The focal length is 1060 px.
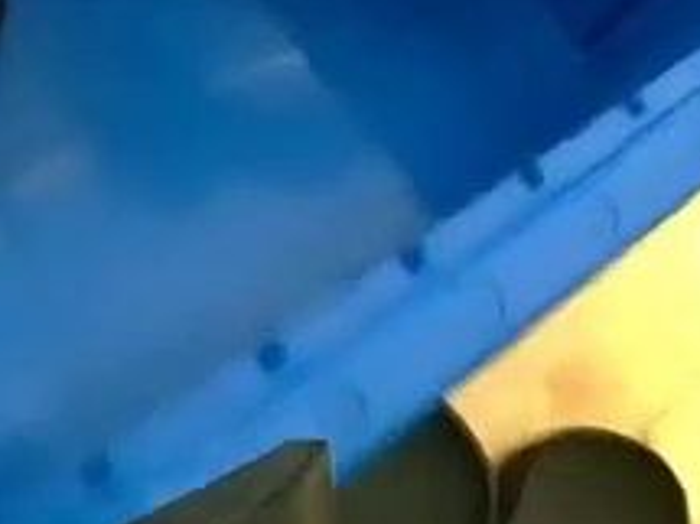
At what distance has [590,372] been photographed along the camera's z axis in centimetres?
36.0

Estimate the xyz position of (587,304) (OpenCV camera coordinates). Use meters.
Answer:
(0.085, 0.015, 0.369)

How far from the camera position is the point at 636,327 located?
37.1 cm

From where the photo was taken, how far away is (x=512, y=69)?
1.223 feet

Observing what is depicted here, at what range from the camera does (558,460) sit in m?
0.33

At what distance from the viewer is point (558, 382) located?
355 mm

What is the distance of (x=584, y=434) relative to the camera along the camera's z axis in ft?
1.10

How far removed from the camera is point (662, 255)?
15.12 inches

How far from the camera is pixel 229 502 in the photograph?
9.2 cm

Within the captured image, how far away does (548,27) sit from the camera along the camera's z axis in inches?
15.02
